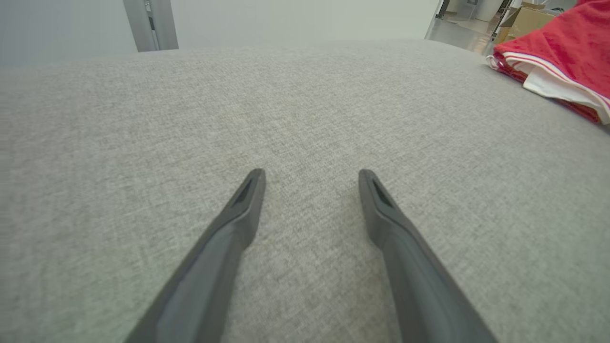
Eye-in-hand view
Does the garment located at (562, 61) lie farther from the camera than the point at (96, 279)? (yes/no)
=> Yes.
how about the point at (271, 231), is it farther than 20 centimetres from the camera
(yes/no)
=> No.
